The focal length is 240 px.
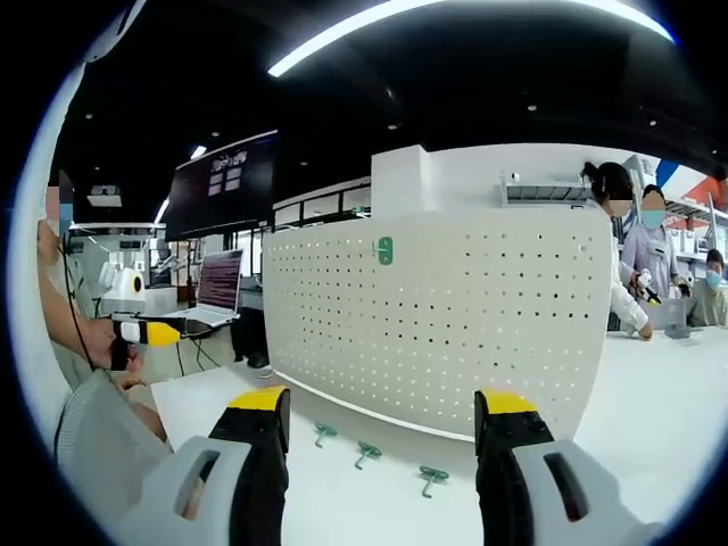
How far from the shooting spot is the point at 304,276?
489 millimetres

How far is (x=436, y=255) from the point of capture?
0.343 meters

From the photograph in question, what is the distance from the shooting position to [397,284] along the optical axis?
0.379 m

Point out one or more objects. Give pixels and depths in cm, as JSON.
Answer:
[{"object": "perforated mounting plate", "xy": [455, 324], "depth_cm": 33.4}, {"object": "laptop", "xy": [218, 290], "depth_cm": 79.4}]

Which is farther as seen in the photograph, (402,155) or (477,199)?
(402,155)

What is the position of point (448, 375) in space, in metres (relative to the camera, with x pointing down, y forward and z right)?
(0.150, 0.341, 0.110)

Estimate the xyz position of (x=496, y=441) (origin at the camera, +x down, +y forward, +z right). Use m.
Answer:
(0.058, 0.064, 0.042)

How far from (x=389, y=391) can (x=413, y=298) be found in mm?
178

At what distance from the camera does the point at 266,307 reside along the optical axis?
578 mm

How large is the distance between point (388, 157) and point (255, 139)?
2.577m

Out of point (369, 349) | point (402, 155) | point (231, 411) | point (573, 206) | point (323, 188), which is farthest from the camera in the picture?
point (323, 188)

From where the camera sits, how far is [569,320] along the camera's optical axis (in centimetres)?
24.6

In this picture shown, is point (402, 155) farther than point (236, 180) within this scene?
Yes

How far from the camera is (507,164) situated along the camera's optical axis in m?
2.311

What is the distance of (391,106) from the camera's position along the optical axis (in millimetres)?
2147

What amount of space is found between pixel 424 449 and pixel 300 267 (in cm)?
42.4

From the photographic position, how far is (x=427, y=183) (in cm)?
277.2

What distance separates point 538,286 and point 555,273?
3.0 cm
